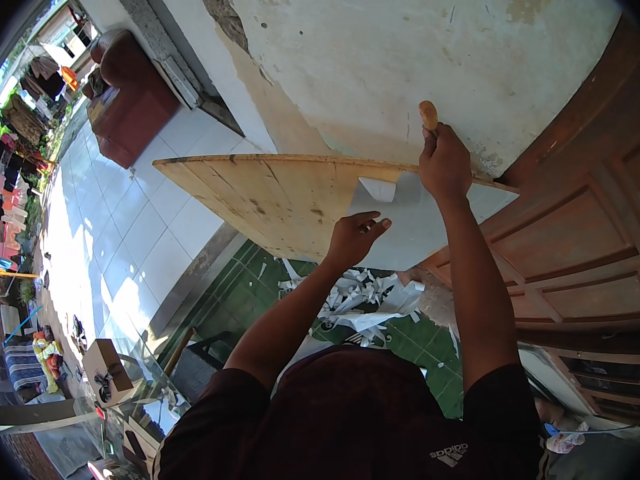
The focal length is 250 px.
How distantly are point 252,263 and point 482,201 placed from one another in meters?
1.42

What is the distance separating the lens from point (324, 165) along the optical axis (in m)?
0.42

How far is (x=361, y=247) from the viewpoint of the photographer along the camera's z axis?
1.529ft

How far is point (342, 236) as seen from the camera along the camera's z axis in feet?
1.54

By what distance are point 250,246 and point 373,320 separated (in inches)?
35.02

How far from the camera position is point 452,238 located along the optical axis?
1.162 feet

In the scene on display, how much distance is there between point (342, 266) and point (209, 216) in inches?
48.95

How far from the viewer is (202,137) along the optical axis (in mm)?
1609

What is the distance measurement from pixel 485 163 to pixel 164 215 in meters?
1.79

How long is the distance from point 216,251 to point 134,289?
79.1cm

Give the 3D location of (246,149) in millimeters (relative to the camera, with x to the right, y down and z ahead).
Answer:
(-505, -619, 1553)

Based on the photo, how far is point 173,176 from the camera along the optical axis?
0.52m

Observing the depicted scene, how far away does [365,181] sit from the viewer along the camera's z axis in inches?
17.42

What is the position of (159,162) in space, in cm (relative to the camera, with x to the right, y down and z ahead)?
(-37.6, -18.1, 46.6)

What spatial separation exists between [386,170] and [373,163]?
0.03 meters

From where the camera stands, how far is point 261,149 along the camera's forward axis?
1.51 meters

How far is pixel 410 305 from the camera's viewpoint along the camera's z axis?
137.8 centimetres

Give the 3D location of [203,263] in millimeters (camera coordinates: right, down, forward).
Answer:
(-694, 138, 1354)
